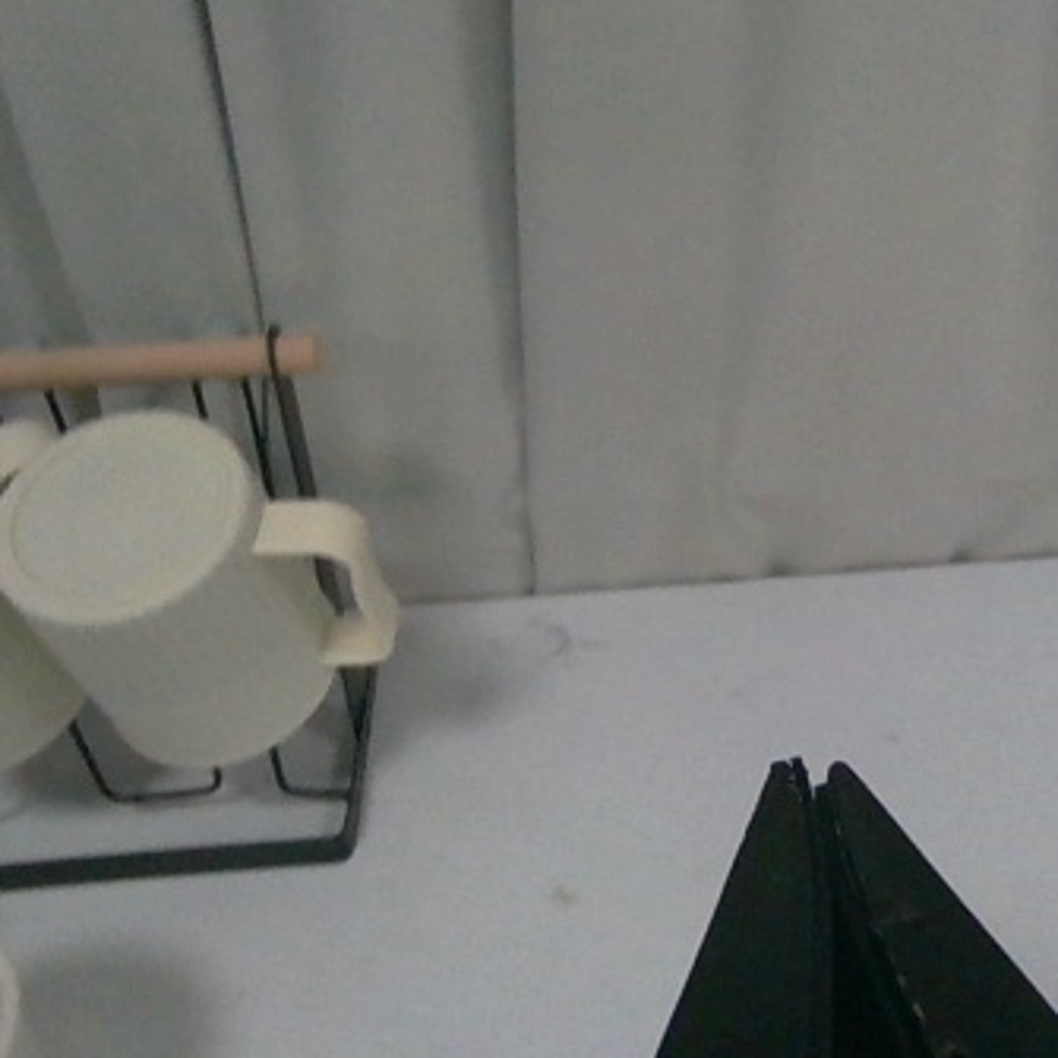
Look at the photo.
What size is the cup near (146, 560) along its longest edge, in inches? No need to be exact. 5 inches
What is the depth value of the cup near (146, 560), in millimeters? 351 millimeters
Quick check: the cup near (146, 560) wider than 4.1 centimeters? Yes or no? yes
